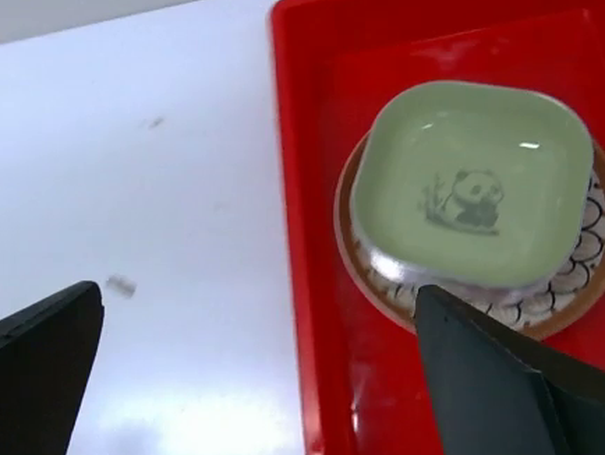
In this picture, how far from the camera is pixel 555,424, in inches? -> 3.0 in.
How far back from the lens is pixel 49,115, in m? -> 0.568 m.
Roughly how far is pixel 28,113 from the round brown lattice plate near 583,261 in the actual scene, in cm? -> 54.6 cm.
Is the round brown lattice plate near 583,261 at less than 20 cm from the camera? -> Nope.
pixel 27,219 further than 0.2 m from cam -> Yep.
